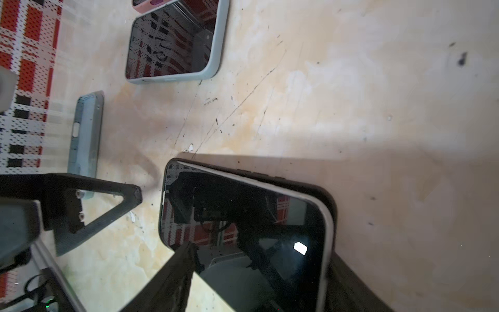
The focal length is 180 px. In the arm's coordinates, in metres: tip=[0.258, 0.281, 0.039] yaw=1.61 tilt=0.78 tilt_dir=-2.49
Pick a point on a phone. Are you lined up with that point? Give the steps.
Phone: at (260, 228)
Spot straight below the gripper: (257, 247)
Error right in the image: about 0.002 m
Error up in the image: about 0.011 m
Image right, in the arm's axes = (cos(yaw), sin(yaw)) = (cos(1.61), sin(1.61)) = (-0.039, 0.999)
Image up, in the arm's axes = (-sin(yaw), cos(yaw)) = (-0.999, -0.039)
Move = error right * image right + error up * image up = 0.002 * (-0.039, 0.999) + 0.011 * (-0.999, -0.039) = (-0.011, 0.002) m
New position = tip + move = (0.258, 0.281) + (-0.011, 0.002) = (0.247, 0.283) m
Distance to move = sqrt((-0.011)^2 + 0.002^2) = 0.011 m
Lined up (within 0.02 m)? 0.011 < 0.02, so yes
